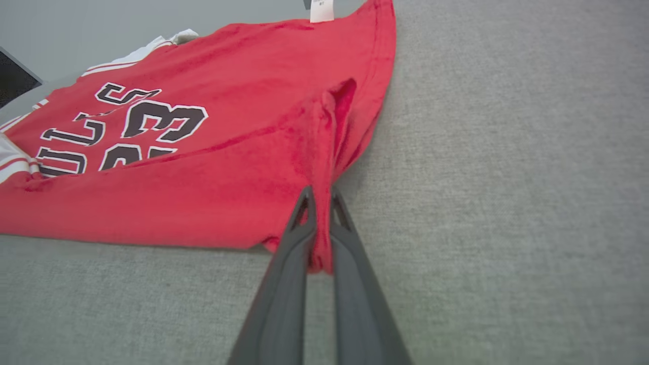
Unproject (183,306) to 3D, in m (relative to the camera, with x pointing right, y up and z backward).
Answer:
(-0.070, -0.064, -0.122)

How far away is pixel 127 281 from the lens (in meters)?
0.136

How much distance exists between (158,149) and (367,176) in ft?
0.514

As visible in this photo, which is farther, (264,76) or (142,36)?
(142,36)

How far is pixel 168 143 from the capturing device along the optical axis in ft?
0.608

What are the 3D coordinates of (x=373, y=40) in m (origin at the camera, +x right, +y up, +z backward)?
(0.041, 0.111, -0.197)

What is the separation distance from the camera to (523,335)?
0.089 m

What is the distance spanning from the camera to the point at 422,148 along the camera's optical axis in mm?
137

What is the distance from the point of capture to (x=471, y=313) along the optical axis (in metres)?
0.096

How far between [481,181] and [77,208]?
0.253m

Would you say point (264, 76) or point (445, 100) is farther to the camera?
point (264, 76)

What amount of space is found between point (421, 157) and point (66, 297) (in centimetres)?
22.6

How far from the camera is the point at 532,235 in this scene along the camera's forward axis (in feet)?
0.342

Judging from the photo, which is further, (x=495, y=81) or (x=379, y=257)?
(x=495, y=81)

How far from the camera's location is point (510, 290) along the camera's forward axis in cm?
9.6

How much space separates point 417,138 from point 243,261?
11.7 centimetres

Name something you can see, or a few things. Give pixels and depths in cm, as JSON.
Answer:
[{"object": "garment", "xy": [203, 168], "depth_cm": 15.7}]

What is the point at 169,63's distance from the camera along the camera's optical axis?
0.822ft
